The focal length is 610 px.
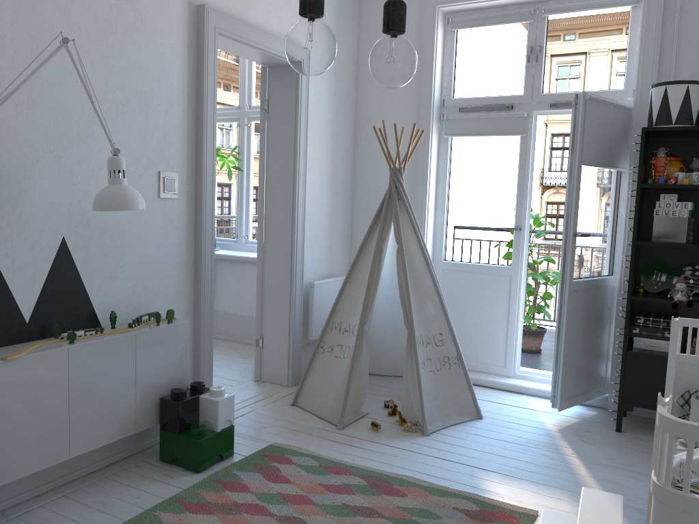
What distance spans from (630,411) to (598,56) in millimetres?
2207

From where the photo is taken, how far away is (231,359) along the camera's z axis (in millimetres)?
4607

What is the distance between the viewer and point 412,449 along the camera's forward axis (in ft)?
9.96

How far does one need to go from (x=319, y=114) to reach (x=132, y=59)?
5.16 feet

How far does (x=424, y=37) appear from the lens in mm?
4146

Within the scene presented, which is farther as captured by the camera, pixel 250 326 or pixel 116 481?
pixel 250 326

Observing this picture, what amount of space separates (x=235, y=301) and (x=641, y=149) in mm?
3327

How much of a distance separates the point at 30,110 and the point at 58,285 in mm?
693

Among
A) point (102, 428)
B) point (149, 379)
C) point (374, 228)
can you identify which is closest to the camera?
point (102, 428)

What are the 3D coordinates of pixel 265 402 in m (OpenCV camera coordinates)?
(-0.50, 0.82, 3.64)

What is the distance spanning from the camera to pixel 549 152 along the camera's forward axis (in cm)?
2529

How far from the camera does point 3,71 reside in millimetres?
2210

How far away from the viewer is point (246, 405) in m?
3.57

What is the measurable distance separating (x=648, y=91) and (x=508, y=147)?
0.90m

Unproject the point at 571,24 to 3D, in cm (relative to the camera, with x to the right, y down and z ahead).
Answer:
(141, -154, 384)

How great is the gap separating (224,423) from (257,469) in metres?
0.27

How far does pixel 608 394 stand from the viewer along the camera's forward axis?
3.88m

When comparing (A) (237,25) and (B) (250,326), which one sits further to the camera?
(B) (250,326)

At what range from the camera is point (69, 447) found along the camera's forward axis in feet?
7.82

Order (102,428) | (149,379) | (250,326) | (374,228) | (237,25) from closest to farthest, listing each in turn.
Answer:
(102,428), (149,379), (237,25), (374,228), (250,326)

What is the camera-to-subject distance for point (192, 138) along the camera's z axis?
3.06 metres

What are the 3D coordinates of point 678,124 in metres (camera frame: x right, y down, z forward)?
(1.72, -0.75, 3.17)
